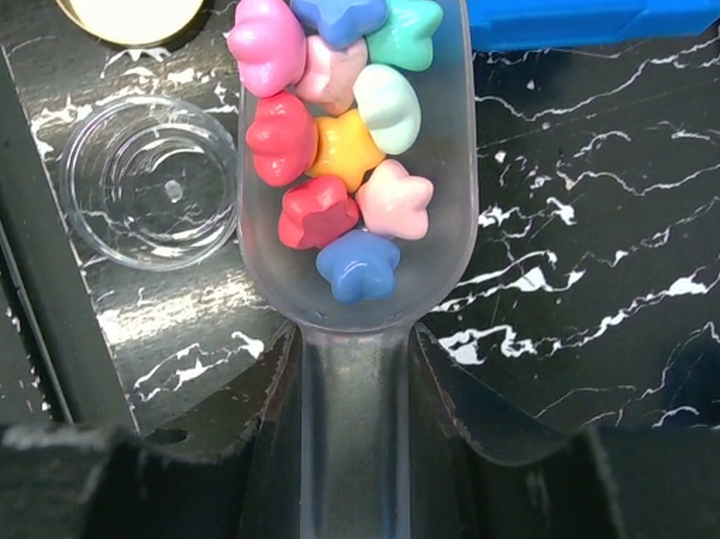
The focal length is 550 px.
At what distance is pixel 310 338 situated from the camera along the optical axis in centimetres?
13.4

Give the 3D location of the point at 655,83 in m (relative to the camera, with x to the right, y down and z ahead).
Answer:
(0.192, -0.121, 0.353)

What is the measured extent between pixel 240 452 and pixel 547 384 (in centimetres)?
32.1

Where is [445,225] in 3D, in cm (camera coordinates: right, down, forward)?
(2.3, -1.2, 14.5)

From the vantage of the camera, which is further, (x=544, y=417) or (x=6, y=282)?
(x=544, y=417)

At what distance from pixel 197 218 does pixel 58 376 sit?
0.399ft

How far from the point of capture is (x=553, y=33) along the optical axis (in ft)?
0.894

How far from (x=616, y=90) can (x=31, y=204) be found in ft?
1.183

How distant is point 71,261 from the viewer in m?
0.314

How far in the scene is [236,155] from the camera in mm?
316

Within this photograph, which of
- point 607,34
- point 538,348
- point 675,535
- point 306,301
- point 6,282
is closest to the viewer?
point 675,535

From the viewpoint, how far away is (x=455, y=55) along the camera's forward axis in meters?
0.143

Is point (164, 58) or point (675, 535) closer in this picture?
point (675, 535)

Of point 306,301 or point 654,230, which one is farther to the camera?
point 654,230

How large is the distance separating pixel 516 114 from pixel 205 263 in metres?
0.210

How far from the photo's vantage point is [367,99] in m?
0.141

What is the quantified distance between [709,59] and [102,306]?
41.2 centimetres

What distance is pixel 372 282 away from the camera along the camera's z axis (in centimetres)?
14.0

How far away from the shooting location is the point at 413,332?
0.436ft

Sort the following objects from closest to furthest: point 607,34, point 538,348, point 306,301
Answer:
point 306,301
point 607,34
point 538,348

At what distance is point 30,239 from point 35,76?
0.298 ft

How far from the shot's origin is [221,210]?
318 mm

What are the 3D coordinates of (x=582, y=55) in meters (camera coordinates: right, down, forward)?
(0.141, -0.136, 0.344)
